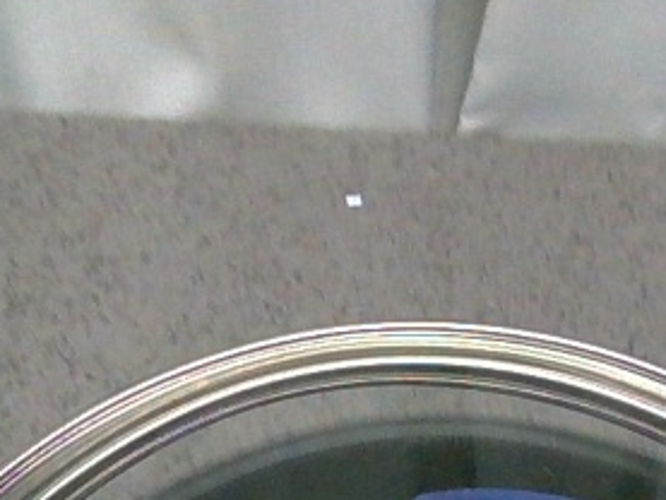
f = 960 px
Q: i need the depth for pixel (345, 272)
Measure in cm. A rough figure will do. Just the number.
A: 33
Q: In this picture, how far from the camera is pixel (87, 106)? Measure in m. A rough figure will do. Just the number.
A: 0.39
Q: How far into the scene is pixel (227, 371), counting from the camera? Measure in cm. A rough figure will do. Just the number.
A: 15
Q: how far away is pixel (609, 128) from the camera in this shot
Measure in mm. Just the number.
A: 376
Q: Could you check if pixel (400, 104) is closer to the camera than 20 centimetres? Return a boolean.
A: false
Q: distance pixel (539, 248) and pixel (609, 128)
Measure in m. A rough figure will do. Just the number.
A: 0.07
